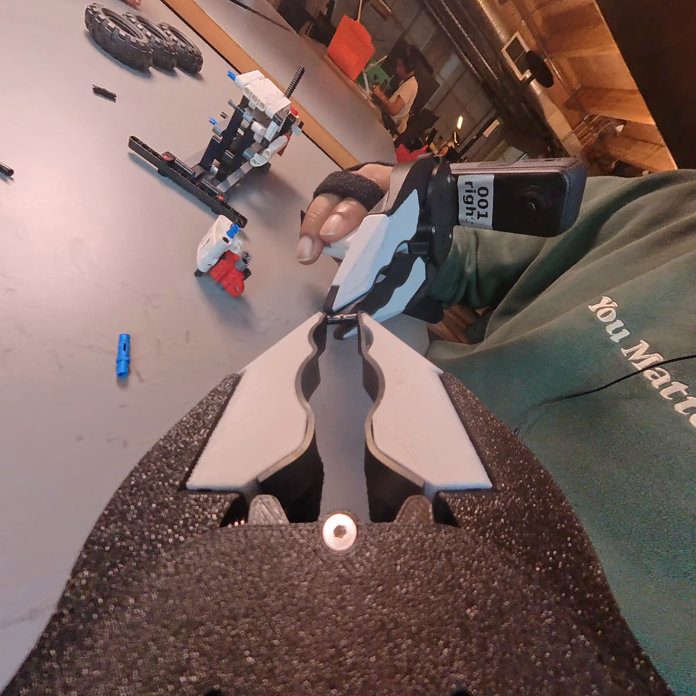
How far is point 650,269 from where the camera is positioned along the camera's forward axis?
0.822ft

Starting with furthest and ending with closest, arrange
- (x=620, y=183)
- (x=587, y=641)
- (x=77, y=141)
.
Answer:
(x=620, y=183), (x=77, y=141), (x=587, y=641)

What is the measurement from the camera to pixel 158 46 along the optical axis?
13.22 inches

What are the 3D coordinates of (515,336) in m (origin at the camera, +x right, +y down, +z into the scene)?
(0.174, -0.012, 0.303)

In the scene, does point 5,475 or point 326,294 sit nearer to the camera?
point 5,475

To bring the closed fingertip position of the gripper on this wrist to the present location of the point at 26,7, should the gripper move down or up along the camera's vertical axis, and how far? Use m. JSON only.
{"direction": "up", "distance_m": 0.287}

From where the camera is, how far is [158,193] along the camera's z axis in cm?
23.6

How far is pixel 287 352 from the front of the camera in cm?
10.6

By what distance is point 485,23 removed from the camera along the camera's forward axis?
432.3 centimetres

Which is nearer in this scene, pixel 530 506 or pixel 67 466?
pixel 530 506

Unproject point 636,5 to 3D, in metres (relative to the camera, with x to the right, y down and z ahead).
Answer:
(2.592, -3.077, 2.621)

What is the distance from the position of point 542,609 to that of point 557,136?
278.42 inches

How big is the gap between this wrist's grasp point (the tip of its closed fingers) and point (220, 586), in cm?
12.1

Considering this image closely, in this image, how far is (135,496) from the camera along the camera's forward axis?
0.061 metres

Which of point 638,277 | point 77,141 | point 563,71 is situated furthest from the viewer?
point 563,71

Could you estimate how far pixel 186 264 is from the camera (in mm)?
214

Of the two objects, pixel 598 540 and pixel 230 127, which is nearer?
pixel 598 540

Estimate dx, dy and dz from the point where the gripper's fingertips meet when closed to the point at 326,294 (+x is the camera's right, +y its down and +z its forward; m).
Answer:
(-0.023, -0.043, 0.162)

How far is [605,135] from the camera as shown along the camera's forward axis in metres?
4.862

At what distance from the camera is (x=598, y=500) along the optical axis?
0.625 feet

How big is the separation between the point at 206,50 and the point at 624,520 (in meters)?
0.800

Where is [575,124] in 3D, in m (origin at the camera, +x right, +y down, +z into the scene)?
(3.862, -3.800, 4.966)

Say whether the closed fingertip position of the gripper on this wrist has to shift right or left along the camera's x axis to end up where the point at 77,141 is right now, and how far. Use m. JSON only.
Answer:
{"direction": "left", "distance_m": 0.196}

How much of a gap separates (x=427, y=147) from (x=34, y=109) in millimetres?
5011

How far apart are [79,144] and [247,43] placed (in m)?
0.576

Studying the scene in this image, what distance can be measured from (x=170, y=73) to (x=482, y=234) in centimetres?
44.7

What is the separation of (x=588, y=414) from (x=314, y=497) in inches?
8.18
